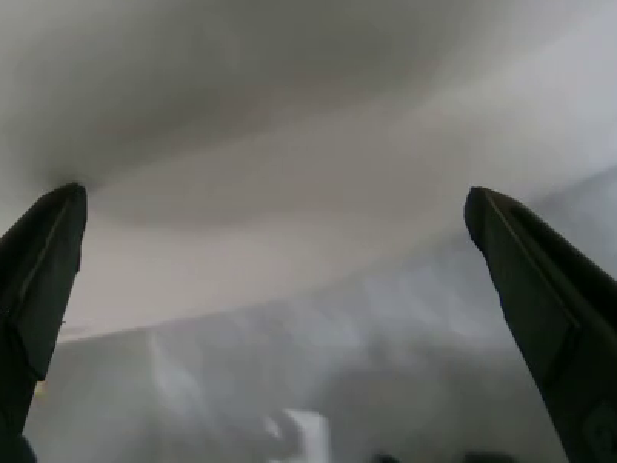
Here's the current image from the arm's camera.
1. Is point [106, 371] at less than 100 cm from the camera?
yep
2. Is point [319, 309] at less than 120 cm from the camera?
yep
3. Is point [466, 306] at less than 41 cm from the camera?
nope
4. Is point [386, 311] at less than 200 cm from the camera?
yep
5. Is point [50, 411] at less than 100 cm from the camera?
yep
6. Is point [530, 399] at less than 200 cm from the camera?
yep
